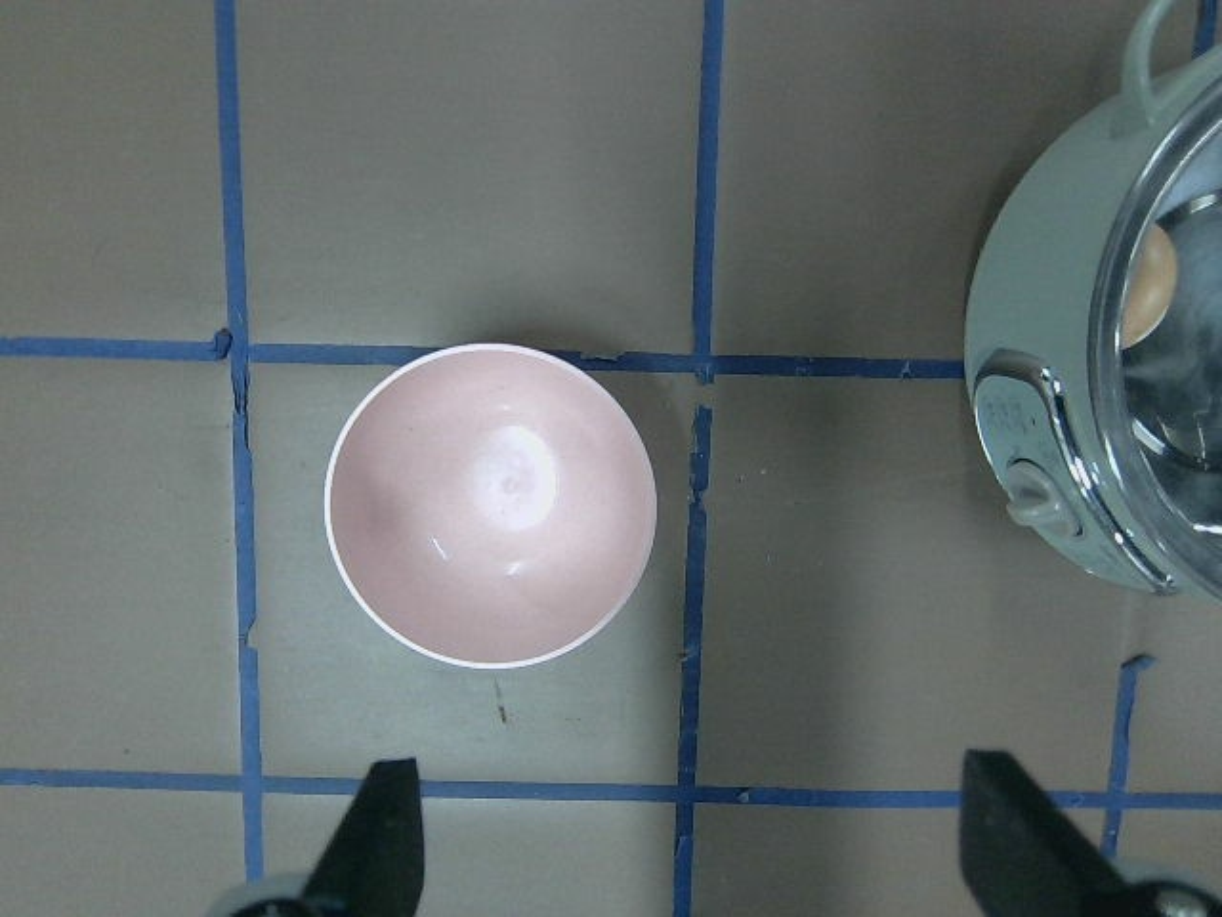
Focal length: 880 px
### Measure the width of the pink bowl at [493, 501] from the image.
14.9 cm

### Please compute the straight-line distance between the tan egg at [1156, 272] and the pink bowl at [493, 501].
32.5 cm

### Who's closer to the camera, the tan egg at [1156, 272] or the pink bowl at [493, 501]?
The tan egg

